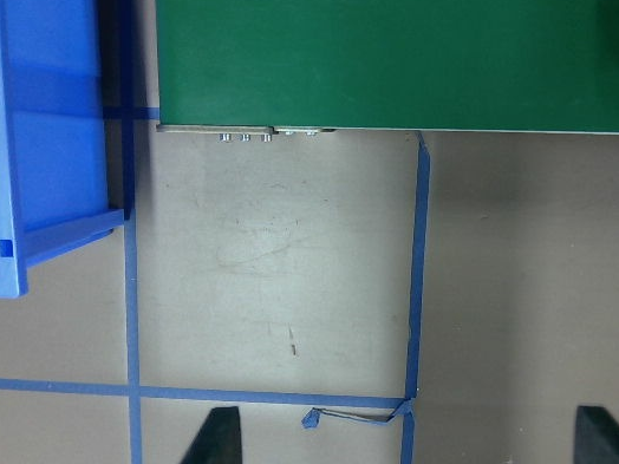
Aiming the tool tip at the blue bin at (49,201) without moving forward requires 22.6 centimetres to the left and 4.7 centimetres up.
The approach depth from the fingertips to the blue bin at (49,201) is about 20.6 centimetres.
